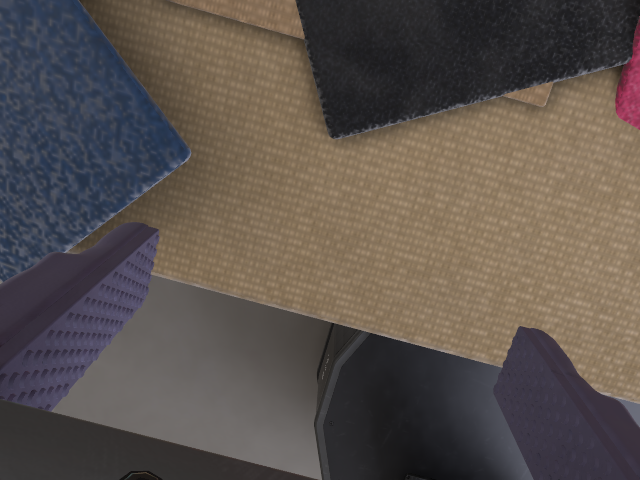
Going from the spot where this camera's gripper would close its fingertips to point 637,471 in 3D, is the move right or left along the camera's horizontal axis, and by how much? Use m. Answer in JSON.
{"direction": "right", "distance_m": 0.058}

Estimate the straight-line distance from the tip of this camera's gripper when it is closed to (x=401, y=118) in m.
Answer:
0.20

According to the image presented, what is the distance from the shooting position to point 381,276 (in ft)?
1.28

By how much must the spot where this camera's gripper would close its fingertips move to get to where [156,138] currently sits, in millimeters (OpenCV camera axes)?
(-89, -75, 131)

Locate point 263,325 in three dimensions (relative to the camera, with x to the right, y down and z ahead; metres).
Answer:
(-0.113, 0.171, 1.207)

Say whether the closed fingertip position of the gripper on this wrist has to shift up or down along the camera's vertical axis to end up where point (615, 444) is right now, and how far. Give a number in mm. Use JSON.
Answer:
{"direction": "down", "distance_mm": 20}

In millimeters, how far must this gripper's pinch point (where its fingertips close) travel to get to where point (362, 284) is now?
208

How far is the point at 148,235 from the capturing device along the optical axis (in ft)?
0.56

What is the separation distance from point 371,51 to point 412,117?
0.04 m

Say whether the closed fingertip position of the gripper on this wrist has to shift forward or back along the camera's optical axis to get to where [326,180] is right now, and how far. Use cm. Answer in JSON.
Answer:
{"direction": "forward", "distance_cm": 18.9}

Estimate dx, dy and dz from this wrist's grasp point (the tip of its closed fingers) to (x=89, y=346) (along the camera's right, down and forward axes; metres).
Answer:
(-0.057, 0.002, -0.045)

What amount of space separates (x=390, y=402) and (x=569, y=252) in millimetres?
636

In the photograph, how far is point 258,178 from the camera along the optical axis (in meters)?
0.37

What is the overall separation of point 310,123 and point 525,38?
0.427 feet

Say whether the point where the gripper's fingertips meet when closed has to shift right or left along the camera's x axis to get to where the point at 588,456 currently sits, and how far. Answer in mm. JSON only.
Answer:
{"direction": "right", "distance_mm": 54}

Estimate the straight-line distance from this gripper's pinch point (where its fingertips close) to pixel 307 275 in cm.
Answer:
20.7

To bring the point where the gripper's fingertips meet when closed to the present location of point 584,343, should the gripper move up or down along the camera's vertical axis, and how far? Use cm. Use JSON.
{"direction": "down", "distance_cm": 4.6}

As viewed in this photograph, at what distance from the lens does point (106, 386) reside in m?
1.26

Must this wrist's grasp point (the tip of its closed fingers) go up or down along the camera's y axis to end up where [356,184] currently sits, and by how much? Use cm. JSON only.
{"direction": "up", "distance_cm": 5.6}

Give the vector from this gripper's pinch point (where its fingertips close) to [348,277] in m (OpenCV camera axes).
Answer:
(0.015, 0.002, 0.206)
